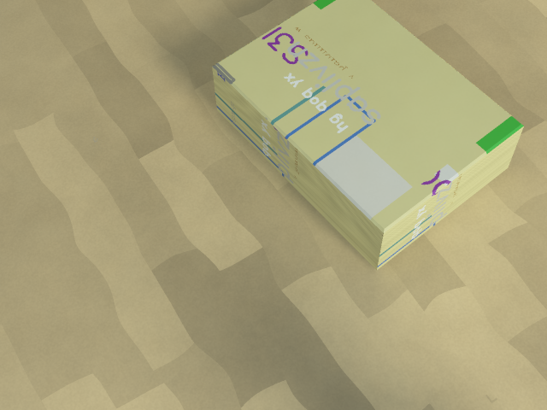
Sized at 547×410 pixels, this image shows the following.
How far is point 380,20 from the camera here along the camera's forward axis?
1.066 feet

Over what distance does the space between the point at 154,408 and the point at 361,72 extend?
13.6cm

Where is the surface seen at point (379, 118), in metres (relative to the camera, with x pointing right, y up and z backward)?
(0.037, 0.030, -0.302)

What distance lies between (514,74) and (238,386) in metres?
0.17

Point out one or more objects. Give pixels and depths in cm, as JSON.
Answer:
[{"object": "box", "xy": [365, 122], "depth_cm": 30.1}]

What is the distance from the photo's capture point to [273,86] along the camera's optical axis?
0.31m

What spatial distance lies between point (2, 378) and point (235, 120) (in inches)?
4.83

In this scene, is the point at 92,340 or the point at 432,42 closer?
the point at 92,340

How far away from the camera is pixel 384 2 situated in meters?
0.37

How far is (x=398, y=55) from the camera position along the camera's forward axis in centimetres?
31.6

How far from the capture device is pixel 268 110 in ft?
1.00

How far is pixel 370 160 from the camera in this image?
0.29 meters

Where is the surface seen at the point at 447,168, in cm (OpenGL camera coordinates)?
(5.8, 1.2, -29.1)

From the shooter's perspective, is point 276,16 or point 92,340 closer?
point 92,340

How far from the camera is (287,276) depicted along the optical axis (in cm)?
30.2

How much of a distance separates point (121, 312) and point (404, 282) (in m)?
0.10

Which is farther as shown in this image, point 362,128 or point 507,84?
point 507,84

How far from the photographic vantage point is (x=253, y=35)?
1.177 feet
